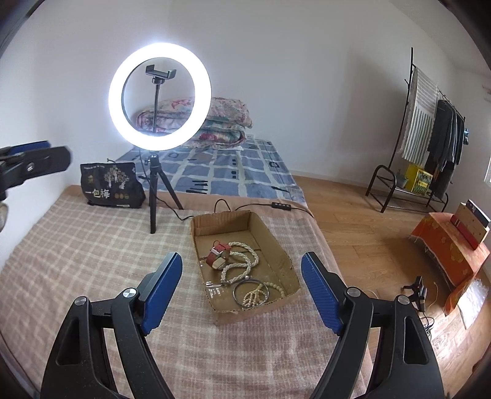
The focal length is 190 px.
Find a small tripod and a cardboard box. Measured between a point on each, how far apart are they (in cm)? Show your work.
Small tripod: pixel (159, 76), depth: about 29.9 cm
Cardboard box: pixel (242, 226), depth: about 51.0 cm
Difference across the image: about 36.9 cm
Depth difference = 51.0 - 29.9 = 21.1 cm
Straight-line distance = sqrt(difference across the image^2 + depth difference^2) = sqrt(36.9^2 + 21.1^2) = 42.5 cm
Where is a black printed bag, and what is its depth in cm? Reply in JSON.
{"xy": [108, 184], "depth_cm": 49.0}
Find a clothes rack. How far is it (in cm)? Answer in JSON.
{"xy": [389, 182], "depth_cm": 145.4}
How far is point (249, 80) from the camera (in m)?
1.33
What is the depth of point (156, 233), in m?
0.46
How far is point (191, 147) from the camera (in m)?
1.15
